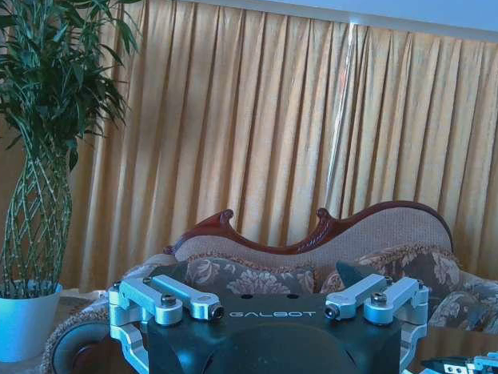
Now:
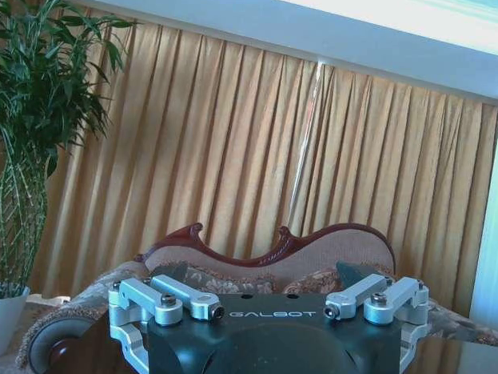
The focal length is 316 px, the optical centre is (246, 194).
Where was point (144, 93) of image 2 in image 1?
[162, 75]
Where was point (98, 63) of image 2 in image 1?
[113, 47]
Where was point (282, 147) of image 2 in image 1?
[314, 122]
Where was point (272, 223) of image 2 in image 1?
[308, 206]
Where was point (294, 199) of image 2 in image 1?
[331, 177]
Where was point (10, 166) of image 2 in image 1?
[30, 162]
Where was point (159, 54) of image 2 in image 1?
[175, 33]
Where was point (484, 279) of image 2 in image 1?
out of view
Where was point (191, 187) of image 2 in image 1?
[218, 172]
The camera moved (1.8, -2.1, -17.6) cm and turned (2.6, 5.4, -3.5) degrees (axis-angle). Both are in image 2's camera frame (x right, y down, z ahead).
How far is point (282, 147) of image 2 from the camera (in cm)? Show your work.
Same point in image 1: (314, 122)
Lens distortion: small
With the camera's turn undone = (314, 122) rotated by (-2.6, -5.4, 3.5) degrees = (287, 141)
Disparity in y = 141 - 147 = -6 px, too small to triangulate
Estimated depth: about 260.4 cm
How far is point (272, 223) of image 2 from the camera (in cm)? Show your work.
Same point in image 1: (308, 206)
Lens distortion: small
With the camera's turn undone = (308, 206) rotated by (-2.6, -5.4, 3.5) degrees = (276, 223)
Disparity in x = 276 - 272 = 4 px, too small to triangulate
Estimated depth: about 257.3 cm
